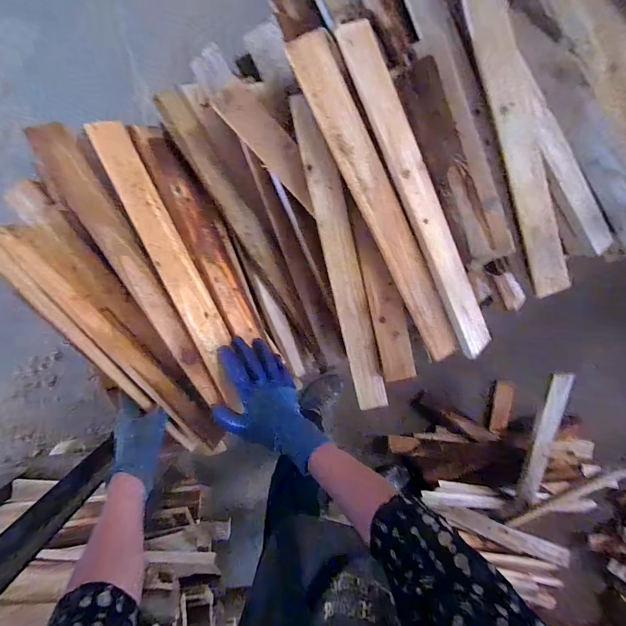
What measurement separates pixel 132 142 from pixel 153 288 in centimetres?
23.0

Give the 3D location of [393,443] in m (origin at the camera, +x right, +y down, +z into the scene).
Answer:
(0.246, 0.401, 0.964)

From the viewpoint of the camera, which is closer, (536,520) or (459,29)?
(459,29)

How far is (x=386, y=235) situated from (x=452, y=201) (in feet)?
0.384

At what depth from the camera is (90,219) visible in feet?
1.514

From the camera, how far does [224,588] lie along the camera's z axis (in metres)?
0.734

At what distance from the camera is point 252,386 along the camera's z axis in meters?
0.463

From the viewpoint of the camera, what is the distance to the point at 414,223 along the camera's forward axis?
451mm

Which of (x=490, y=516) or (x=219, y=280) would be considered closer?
(x=219, y=280)

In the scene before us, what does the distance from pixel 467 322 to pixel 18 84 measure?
1359 mm

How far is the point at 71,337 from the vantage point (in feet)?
1.549

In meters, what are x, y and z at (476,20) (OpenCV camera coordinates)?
(0.226, -0.403, 0.433)

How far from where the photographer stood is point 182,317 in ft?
1.573

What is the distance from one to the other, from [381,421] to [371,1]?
0.959 m

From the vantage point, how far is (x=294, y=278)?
0.563 m

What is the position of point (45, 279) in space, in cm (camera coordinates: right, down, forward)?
(-41.1, -5.1, 48.4)

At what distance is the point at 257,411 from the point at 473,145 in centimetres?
50.5

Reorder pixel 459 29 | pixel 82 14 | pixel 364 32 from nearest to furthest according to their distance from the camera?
pixel 364 32
pixel 459 29
pixel 82 14

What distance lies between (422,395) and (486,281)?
0.549 m

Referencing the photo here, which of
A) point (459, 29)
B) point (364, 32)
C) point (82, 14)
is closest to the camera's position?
point (364, 32)

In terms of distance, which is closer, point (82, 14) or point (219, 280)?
point (219, 280)

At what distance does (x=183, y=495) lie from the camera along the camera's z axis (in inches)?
28.21

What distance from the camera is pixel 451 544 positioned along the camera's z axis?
0.908 ft
